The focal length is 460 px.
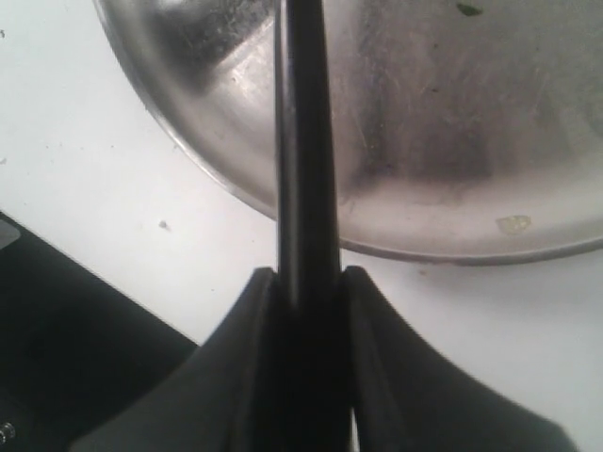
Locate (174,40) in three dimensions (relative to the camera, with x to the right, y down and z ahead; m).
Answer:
(-0.050, -0.065, 0.184)

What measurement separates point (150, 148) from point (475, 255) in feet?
0.46

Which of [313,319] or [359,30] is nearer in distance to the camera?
[313,319]

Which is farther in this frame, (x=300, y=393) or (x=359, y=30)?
(x=359, y=30)

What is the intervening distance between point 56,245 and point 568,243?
0.21 metres

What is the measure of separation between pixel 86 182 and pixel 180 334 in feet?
0.27

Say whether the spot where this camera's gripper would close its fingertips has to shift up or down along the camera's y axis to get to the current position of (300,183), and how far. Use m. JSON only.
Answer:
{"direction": "up", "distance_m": 0.039}

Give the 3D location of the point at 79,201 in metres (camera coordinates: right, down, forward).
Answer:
(-0.102, -0.001, 0.217)

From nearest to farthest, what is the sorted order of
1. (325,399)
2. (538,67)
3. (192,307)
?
(325,399)
(538,67)
(192,307)

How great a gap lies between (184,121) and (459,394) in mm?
144

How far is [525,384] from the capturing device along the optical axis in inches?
6.54

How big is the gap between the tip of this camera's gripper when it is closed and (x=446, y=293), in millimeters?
74

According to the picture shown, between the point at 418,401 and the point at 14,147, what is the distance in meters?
0.23

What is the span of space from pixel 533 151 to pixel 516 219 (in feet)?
0.07

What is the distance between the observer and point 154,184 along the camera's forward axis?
0.671ft

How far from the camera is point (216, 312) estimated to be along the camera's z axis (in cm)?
19.7

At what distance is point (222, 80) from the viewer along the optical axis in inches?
7.06

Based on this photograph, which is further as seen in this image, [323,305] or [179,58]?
[179,58]

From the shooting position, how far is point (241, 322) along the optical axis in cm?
9.8

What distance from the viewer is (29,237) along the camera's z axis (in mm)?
228

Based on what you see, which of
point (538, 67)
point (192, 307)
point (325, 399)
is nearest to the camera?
point (325, 399)

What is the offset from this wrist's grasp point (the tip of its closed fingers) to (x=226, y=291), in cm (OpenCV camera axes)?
(-3.3, 0.3, 7.5)

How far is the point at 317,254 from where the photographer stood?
10.8cm

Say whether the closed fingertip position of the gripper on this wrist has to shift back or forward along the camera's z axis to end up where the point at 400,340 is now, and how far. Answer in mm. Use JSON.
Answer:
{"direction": "back", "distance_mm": 30}

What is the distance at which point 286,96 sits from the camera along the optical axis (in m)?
0.12

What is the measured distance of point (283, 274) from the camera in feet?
0.36

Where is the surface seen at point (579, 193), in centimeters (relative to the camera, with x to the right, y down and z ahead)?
(8.7, -0.3, 14.5)
